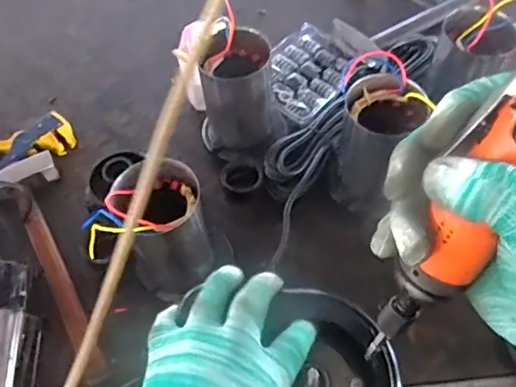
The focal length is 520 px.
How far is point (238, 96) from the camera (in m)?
0.654
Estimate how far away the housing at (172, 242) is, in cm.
58.8
